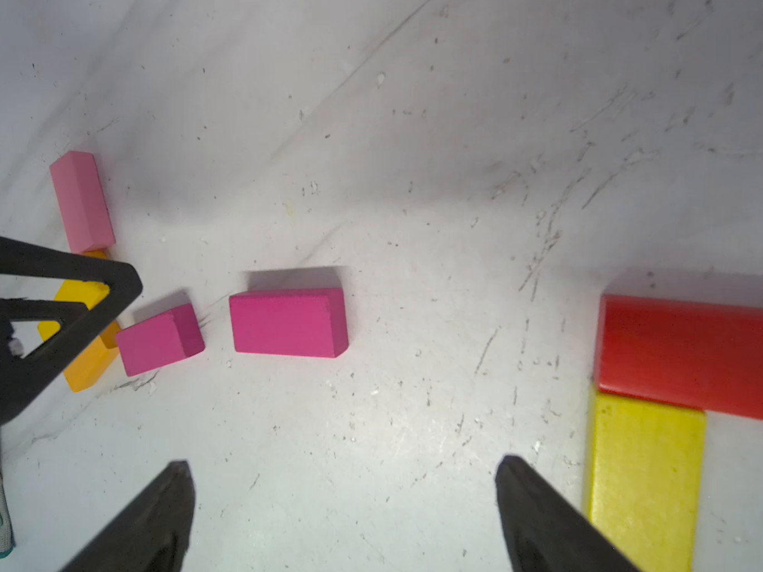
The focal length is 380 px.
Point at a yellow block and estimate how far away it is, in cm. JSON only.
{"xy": [644, 474], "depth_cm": 12.5}
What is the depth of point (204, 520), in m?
0.250
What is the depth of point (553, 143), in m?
0.138
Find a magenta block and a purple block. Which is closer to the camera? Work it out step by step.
Magenta block: pixel (294, 322), depth ≈ 18.1 cm
Purple block: pixel (160, 341), depth ≈ 22.8 cm
Comparison: 18.1 < 22.8
Closer to the camera: magenta block
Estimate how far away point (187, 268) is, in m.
0.231
